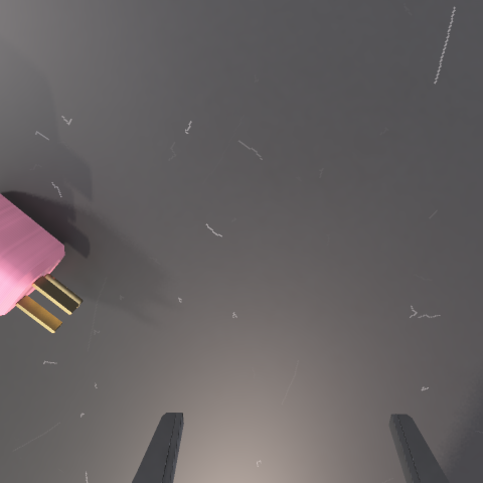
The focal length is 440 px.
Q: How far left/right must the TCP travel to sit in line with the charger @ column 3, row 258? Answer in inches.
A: 3.9 inches to the left.
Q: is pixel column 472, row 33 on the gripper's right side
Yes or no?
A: Yes.
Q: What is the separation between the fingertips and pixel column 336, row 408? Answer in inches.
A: Around 3.4 inches.
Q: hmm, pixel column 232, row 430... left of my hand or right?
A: Left.
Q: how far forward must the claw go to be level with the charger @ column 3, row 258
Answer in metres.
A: Around 0.048 metres.
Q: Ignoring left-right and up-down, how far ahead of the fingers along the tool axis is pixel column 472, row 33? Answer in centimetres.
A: Around 6.8 centimetres.
